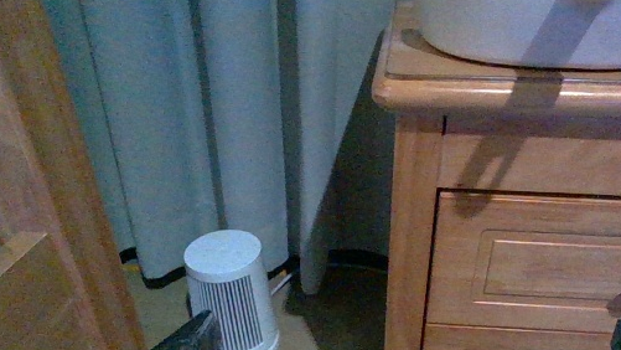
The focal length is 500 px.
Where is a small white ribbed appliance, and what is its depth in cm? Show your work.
Location: (232, 298)
Edge pixels: (191, 309), (270, 293)
Apparent size = √((270 − 191)² + (309 − 293)²) = 81 px
Actual size ≈ 11.8 cm
Distance = focal length × actual size ÷ apparent size = 500 × 11.8 ÷ 81 = 72.8 cm
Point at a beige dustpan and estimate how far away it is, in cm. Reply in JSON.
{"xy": [558, 15], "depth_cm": 34.9}
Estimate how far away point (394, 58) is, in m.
0.41
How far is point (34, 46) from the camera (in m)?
0.33
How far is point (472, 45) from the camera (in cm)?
39.5
